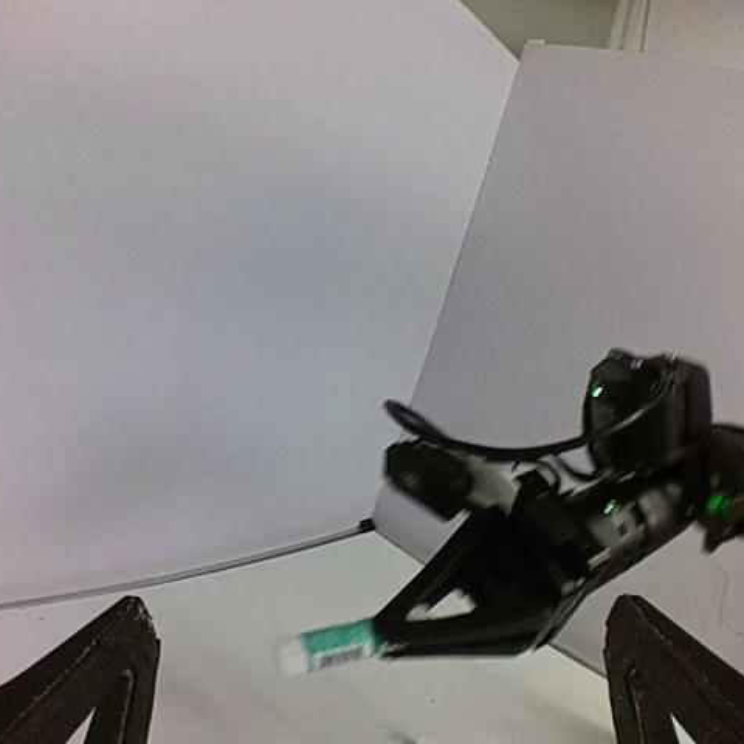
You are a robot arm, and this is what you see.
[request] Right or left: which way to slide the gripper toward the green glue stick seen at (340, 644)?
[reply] left
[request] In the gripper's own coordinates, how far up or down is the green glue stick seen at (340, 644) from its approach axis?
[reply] 5.0 inches down
